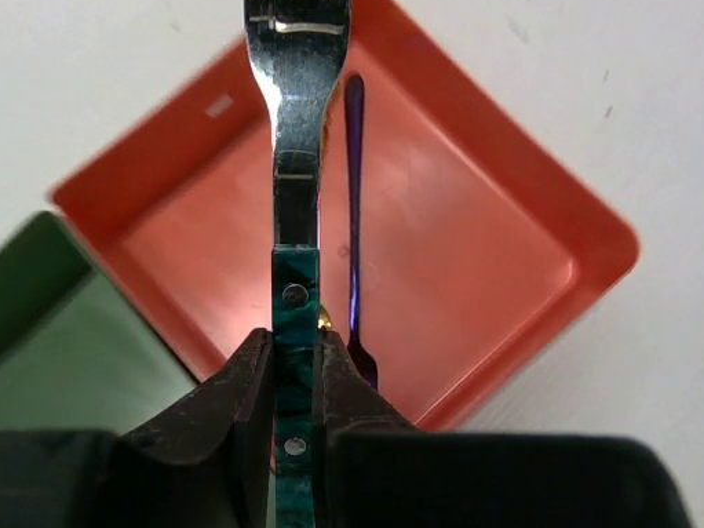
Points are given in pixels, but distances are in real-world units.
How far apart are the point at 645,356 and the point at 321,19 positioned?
0.823ft

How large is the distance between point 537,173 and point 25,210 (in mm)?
280

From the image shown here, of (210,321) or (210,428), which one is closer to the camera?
(210,428)

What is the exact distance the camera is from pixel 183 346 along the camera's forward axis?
23.6 cm

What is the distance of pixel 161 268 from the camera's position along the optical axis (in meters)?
0.292

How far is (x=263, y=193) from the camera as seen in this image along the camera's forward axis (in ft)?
0.992

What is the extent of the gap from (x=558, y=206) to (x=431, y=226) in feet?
0.210

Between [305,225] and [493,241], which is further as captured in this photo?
[493,241]

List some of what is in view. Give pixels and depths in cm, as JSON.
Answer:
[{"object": "teal-handled silver fork", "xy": [296, 126], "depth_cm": 12.3}, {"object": "red tray", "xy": [492, 236], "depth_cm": 29.7}]

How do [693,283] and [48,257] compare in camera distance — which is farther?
[693,283]

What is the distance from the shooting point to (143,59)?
0.318 m

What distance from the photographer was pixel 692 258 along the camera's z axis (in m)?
0.296

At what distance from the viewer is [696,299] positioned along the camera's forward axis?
29.2 centimetres

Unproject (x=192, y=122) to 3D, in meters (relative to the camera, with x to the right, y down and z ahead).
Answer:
(-0.080, -0.071, 0.267)

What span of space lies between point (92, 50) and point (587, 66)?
290 millimetres

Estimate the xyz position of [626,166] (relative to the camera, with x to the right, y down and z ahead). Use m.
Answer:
(0.149, -0.053, 0.306)

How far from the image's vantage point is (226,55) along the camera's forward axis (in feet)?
0.813

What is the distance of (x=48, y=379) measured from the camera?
28.2 cm
